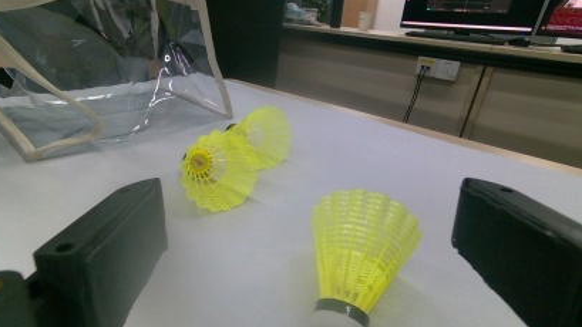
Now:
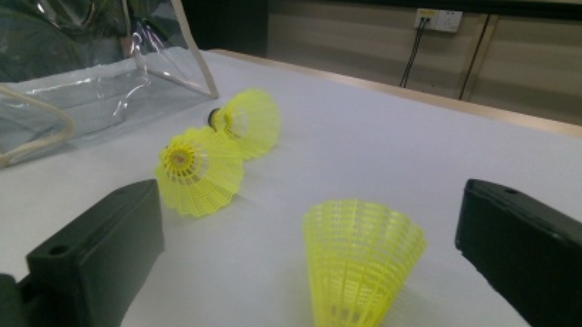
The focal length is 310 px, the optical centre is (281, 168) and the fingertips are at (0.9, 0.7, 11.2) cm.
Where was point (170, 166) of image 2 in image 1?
[191, 168]
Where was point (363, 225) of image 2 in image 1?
[367, 211]
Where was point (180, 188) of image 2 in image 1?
[198, 187]
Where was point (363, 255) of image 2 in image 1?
[366, 235]
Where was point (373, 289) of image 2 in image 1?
[374, 264]
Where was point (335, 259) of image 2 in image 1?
[341, 239]
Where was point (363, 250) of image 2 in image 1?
[366, 232]
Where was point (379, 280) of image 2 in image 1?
[379, 258]
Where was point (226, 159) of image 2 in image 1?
[242, 164]
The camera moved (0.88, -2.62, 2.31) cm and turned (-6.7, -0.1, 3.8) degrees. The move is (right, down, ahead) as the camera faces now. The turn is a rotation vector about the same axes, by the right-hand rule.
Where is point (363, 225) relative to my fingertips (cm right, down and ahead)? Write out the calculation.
In image 1: (367, 211)
Lens distortion: small
Corrected for the turn = (367, 211) rotated by (6.7, 0.1, -3.8) degrees = (368, 169)
Disparity in y = 169 - 225 = -56 px
Pixels from centre = 169 - 168 = 1 px
Depth = (focal length * move down - pixels from centre * move ahead) / disparity = (310 * (-2.62) - 1 * 2.31) / (-56) = (-812.2 - 2.31) / (-56) = -814.51 / (-56) = 14.5 cm
Right of the camera = (x - centre x) * depth / focal length = (363 - 281) * 14.5 / 310 = 3.8 cm
Down from the camera = (y - centre y) * depth / focal length = (225 - 168) * 14.5 / 310 = 2.7 cm
Offset = (right, down, depth) - fingertips = (3.8, 2.7, 14.5) - (0.9, 0.7, 11.2) = (2.9, 2.0, 3.3) cm
If I closed now, would that point be between the fingertips? no
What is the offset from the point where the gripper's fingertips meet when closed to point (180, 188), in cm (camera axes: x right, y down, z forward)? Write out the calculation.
In image 1: (198, 187)
Lens distortion: small
Corrected for the turn = (198, 187) rotated by (6.7, 0.1, -3.8) degrees = (199, 156)
Disparity in y = 156 - 188 = -32 px
Pixels from centre = 156 - 168 = -12 px
Depth = (focal length * move down - pixels from centre * move ahead) / disparity = (310 * (-2.62) - (-12) * 2.31) / (-32) = (-812.2 - (-27.72)) / (-32) = -784.48 / (-32) = 24.5 cm
Right of the camera = (x - centre x) * depth / focal length = (180 - 281) * 24.5 / 310 = -8.0 cm
Down from the camera = (y - centre y) * depth / focal length = (188 - 168) * 24.5 / 310 = 1.6 cm
Offset = (right, down, depth) - fingertips = (-8.0, 1.6, 24.5) - (0.9, 0.7, 11.2) = (-8.9, 0.9, 13.3) cm
If I closed now, would that point be between the fingertips? no
